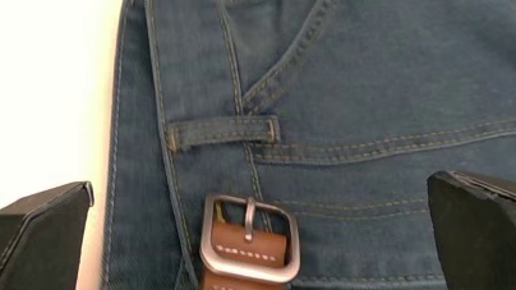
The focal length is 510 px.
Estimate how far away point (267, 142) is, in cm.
24.2
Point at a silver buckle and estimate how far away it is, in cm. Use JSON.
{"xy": [225, 266], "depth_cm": 18.3}
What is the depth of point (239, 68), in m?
0.26
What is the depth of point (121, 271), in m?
0.20
